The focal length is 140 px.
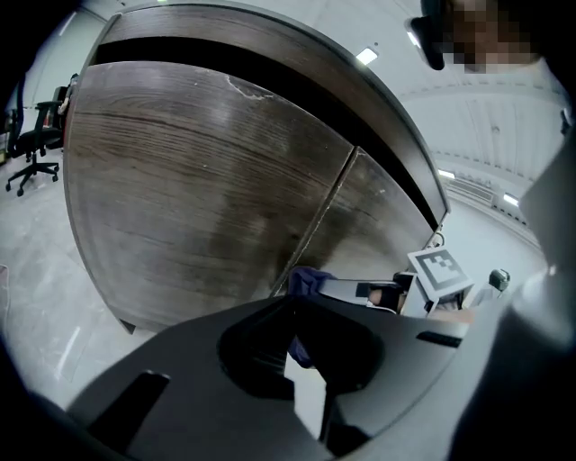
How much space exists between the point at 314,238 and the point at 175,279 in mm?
210

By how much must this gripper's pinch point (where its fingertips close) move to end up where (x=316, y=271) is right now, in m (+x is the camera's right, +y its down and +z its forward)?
(0.031, 0.008, 0.085)

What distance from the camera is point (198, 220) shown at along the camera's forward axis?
0.130 m

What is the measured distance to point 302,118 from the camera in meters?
0.108

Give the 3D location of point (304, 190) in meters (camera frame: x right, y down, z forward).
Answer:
(0.016, -0.043, 0.144)

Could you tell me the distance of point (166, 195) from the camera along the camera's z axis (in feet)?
0.355

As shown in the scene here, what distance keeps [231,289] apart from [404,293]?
0.771 feet

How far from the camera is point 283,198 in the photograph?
5.63 inches

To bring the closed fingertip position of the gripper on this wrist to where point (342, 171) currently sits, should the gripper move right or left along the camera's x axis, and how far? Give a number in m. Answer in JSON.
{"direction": "right", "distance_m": 0.052}

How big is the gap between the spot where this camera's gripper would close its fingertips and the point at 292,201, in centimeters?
9.3

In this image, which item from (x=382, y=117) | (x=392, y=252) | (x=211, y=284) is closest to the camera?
(x=382, y=117)

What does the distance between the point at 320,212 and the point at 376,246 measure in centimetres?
14.6

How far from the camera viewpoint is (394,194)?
17.8cm

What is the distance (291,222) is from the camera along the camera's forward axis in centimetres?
16.0

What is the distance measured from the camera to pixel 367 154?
14.0 cm

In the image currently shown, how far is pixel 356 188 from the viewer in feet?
0.521

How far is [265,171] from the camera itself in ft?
0.410

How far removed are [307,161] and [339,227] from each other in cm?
9.9

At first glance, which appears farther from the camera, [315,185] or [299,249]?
[299,249]

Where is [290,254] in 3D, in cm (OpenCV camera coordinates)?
(0.0, 3.3, 18.3)

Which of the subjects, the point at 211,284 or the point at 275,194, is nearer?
the point at 275,194

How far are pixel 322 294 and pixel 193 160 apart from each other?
21.2 centimetres

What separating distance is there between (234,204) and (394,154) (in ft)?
0.689

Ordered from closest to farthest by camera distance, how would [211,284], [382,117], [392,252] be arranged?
[382,117], [211,284], [392,252]

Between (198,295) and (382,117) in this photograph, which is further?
(198,295)

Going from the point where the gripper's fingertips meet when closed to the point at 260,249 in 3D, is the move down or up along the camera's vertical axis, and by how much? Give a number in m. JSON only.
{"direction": "up", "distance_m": 0.029}

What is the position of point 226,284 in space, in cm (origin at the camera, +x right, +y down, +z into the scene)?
(-9.4, 8.0, 18.2)
